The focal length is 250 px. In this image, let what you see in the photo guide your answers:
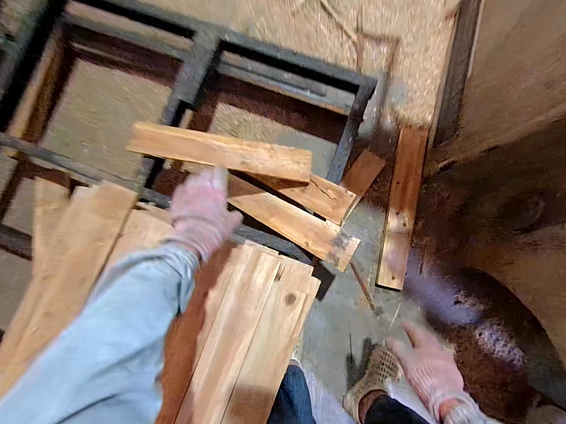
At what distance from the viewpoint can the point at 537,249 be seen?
53.5cm

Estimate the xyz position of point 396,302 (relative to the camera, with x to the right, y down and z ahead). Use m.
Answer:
(0.351, 0.281, 0.770)

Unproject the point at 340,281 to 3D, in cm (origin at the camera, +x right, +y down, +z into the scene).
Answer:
(18.1, 22.1, 78.6)

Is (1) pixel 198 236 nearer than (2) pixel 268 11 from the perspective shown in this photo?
Yes

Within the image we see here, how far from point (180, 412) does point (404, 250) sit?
695 millimetres

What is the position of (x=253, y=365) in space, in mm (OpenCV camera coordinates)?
(-57, 297, 482)

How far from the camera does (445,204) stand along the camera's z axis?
0.78 m

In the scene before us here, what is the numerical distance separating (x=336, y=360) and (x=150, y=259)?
695 millimetres

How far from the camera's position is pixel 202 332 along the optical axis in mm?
488

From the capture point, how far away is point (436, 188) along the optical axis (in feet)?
2.60

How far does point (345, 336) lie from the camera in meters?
0.78

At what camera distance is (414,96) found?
84.7 cm

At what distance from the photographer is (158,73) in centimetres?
90.5

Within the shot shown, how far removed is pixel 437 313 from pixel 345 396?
37.5 centimetres

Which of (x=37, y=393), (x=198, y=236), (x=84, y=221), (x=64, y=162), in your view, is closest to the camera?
(x=37, y=393)

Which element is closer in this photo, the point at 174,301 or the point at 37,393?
the point at 37,393

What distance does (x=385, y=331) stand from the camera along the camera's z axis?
0.77m

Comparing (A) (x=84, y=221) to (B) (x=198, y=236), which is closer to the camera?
(B) (x=198, y=236)

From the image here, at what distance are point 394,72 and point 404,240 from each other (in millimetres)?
569

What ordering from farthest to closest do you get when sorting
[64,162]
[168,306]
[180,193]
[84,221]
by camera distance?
[64,162], [84,221], [180,193], [168,306]

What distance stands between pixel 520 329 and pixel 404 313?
0.34 meters

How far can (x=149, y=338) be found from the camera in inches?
10.19

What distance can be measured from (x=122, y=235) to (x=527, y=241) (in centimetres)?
87.6
